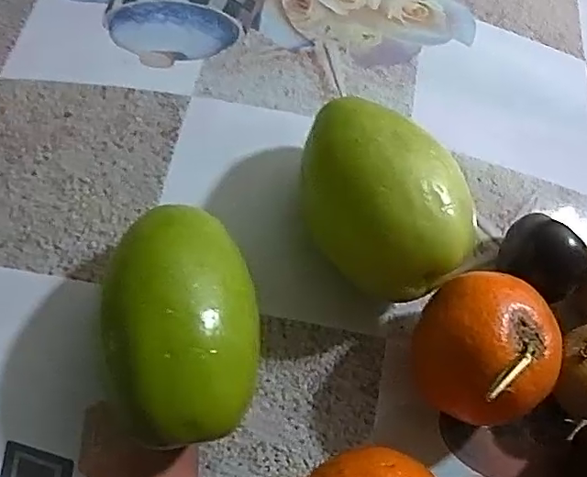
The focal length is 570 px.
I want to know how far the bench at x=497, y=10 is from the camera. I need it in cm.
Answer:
About 19.6 centimeters
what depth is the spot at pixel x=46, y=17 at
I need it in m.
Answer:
About 0.174 meters
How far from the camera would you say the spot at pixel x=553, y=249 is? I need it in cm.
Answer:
About 13.7 centimeters
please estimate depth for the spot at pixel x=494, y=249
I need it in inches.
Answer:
About 6.3 inches
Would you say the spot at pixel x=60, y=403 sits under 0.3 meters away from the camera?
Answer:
Yes
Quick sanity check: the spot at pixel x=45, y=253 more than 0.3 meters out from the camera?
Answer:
No
